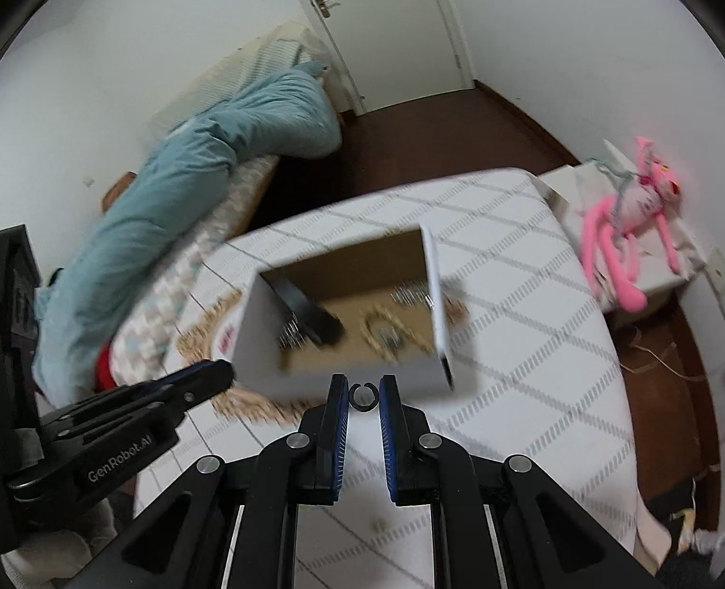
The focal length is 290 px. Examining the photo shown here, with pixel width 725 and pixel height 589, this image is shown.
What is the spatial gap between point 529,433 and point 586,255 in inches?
19.48

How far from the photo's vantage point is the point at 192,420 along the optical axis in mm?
301

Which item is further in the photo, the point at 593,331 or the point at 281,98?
the point at 281,98

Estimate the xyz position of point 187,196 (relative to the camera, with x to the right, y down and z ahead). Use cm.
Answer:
(-37.7, -21.7, 53.1)

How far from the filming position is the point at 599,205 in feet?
1.692

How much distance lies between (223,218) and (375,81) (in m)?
1.841

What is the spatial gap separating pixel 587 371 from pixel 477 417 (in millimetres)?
103

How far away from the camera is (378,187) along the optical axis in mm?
1263

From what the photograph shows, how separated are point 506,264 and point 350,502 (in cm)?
26.6

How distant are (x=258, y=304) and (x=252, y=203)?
56.9 cm

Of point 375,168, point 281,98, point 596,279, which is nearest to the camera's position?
point 596,279

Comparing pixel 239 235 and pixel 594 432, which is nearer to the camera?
pixel 594 432

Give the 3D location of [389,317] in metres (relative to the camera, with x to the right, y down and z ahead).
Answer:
(0.026, 0.022, 0.281)

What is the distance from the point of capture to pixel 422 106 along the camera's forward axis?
1.752 m

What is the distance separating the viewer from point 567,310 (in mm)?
221

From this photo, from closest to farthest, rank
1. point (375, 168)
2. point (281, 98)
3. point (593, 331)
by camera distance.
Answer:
point (593, 331) < point (281, 98) < point (375, 168)

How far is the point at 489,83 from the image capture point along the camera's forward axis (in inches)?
56.85

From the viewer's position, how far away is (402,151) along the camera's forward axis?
1.401m

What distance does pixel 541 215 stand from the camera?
0.292 metres

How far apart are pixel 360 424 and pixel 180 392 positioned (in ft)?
0.517

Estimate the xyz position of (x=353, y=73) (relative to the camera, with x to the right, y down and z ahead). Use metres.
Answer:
(-0.062, -1.612, 1.693)

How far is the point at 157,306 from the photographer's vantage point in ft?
1.494

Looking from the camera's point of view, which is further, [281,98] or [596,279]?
[281,98]
